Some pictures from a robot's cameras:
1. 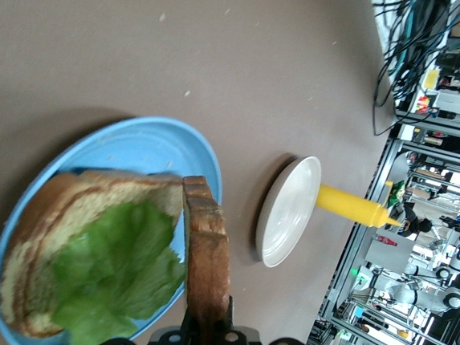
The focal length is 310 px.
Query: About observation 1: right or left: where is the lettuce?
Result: left
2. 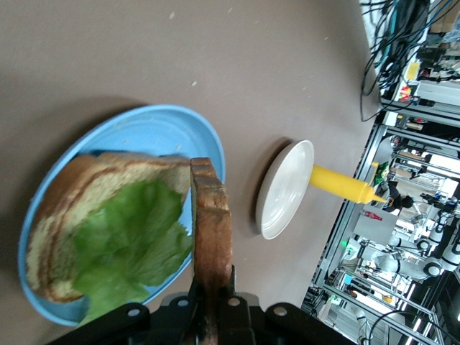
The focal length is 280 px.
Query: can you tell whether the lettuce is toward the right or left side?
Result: left
